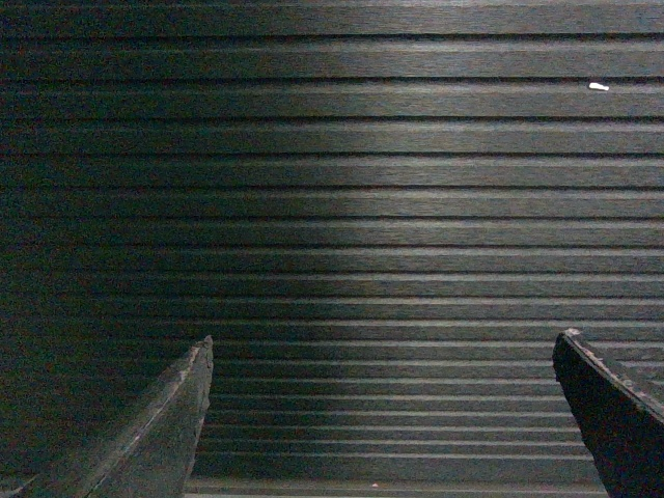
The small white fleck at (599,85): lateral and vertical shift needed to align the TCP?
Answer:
Right: 5.6 in / up: 1.4 in
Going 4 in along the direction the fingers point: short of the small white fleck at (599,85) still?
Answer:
Yes
